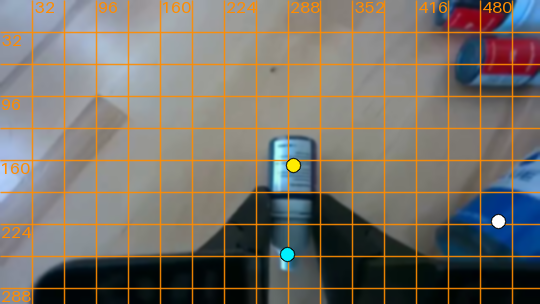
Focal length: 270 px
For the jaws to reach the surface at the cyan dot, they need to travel five millimetres left, seven millimetres down and twenty-two millimetres back.
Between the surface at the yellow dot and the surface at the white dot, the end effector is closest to the surface at the yellow dot.
